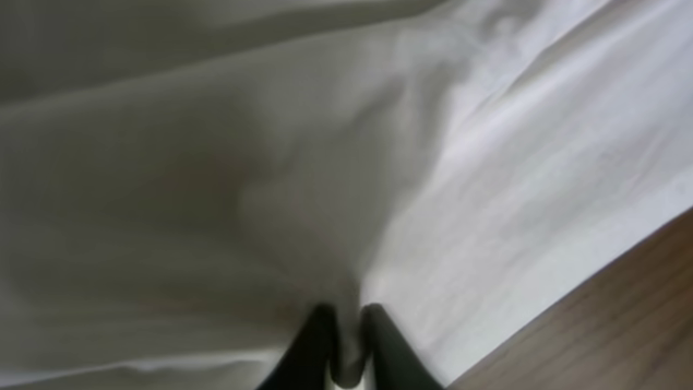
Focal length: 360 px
Checking: how far is the spot at pixel 241,179 from my camera right now, in mm? Answer in a sentence.
The camera is 105 millimeters from the spot at pixel 241,179.
More than 250 millimeters between the camera and the spot at pixel 34,309? Write 1 for yes and 0 for no.
0
How far from the camera would you say the spot at pixel 389,85 is, in mm? Tell me briefly.
104 millimeters.
Can you see whether the spot at pixel 497,140 or the spot at pixel 529,332 is farther from the camera? Answer in a sentence.
My answer is the spot at pixel 529,332.
i need the depth for the spot at pixel 52,181
(in mm) Answer in a sentence.
The depth is 97 millimeters.
